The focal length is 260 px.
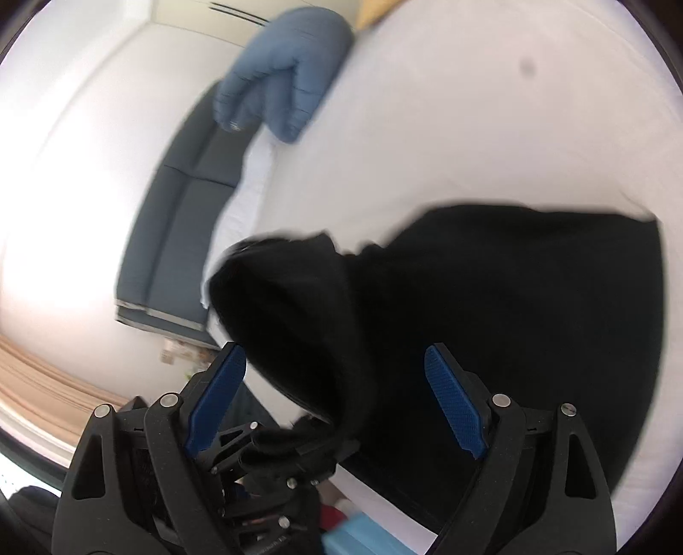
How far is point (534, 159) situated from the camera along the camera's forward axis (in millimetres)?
169

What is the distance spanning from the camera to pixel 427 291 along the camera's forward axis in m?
0.203

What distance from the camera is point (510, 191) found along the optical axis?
192mm

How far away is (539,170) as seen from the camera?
0.165m

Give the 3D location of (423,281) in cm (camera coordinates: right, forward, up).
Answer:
(6.9, 20.8, -0.4)

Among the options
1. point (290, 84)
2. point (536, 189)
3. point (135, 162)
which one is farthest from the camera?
point (135, 162)

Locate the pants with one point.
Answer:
(299,316)

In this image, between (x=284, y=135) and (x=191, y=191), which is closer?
(x=284, y=135)

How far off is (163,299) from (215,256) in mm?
551

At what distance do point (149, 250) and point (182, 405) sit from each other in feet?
5.442

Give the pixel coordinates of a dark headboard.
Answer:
[179,201]

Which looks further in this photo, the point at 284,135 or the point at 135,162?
the point at 135,162

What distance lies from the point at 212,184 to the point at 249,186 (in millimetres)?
481

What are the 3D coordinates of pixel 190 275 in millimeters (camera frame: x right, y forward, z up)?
(-914, 1387, 12)

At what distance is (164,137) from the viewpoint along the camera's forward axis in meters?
1.319

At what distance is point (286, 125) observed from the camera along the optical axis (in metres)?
0.860

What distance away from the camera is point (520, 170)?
183 millimetres

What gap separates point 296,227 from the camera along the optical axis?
630 mm

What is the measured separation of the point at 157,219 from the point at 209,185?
41.0 centimetres
